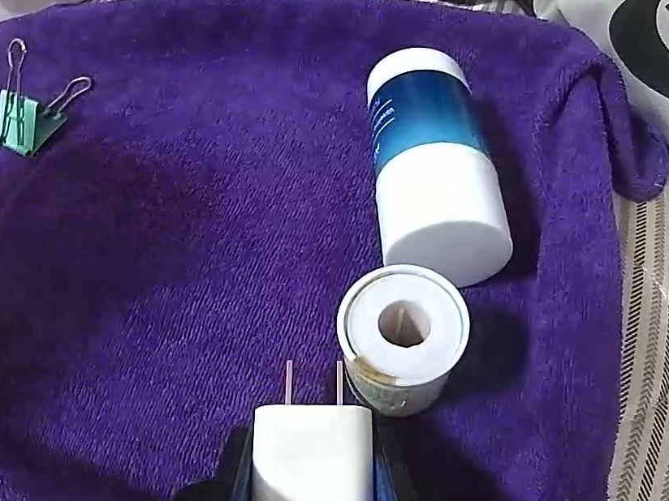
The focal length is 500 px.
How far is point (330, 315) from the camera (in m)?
0.14
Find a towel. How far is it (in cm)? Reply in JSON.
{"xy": [70, 357], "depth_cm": 14.8}
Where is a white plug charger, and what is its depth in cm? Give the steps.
Location: (313, 463)
Edge pixels: (252, 447), (372, 447)
Apparent size = 372 - 252 = 120 px
Physical size ≈ 2.6 cm
Depth = focal length × physical size / apparent size = 500 × 2.6 / 120 = 10.8 cm
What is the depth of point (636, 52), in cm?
14.0
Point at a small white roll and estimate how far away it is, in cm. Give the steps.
Location: (404, 320)
Edge pixels: (341, 303), (452, 368)
Apparent size = √((452 - 341)² + (368 - 303)²) = 129 px
Physical size ≈ 2.9 cm
Depth = focal length × physical size / apparent size = 500 × 2.9 / 129 = 11.2 cm
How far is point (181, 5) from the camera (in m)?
0.18
